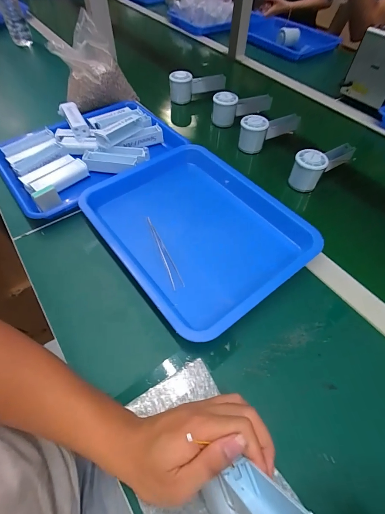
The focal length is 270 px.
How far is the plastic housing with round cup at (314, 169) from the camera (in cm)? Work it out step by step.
Endpoints: (291, 188), (348, 143)
Physical span ≈ 14.1 cm
Span in the image = sqrt((348 - 291)^2 + (188 - 143)^2) = 73 px
Depth = focal length * physical span / span in the image = 270 * 14.1 / 73 = 52.2 cm
